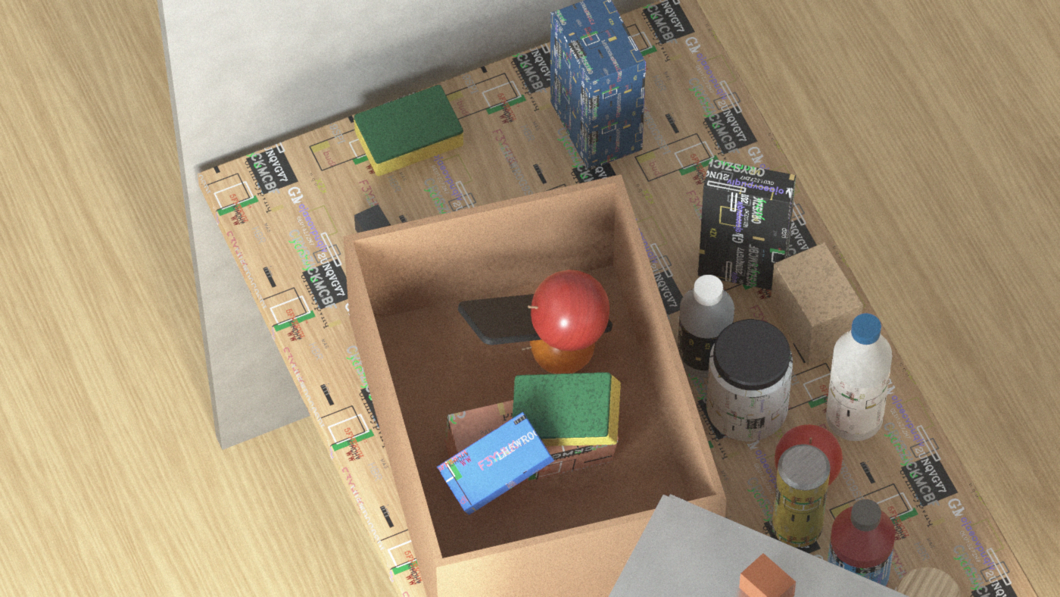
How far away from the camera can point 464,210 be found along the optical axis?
4398 mm

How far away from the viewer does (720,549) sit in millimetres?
4022

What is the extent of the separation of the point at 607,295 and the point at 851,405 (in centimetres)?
31.5

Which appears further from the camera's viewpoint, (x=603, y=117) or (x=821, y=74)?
(x=821, y=74)

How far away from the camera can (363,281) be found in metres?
4.354

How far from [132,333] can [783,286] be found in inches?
43.71

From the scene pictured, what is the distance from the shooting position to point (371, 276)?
4448mm

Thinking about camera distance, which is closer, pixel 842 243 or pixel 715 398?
pixel 715 398

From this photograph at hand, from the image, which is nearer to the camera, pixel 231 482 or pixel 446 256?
pixel 446 256

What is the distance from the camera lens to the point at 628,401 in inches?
176.06

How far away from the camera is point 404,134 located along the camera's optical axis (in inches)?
181.57

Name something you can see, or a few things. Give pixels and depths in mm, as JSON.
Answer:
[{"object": "box", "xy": [814, 301], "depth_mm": 4440}]

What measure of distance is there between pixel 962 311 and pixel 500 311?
41.27 inches

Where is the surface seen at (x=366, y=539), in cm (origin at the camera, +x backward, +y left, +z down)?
(-512.0, 19.8, 29.2)

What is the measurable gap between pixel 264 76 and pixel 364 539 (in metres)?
0.783

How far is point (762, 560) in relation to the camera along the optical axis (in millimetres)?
3983

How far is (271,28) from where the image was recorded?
14.707 ft

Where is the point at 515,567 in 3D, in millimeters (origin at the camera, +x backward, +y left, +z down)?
(-4229, 15, 270)
